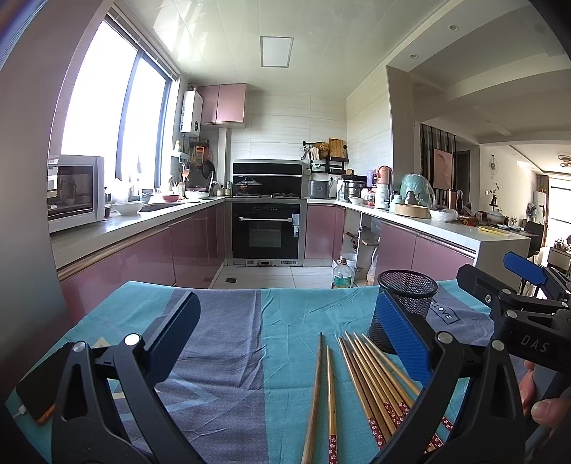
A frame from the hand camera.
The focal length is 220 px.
the oven at pixel [266, 234] est. width:
3 ft.
the long tan wooden chopstick at pixel [314, 402]-the oven at pixel [266, 234] closer to camera:
The long tan wooden chopstick.
line length the long tan wooden chopstick at pixel [314, 402] to the oven at pixel [266, 234]:
7 ft.
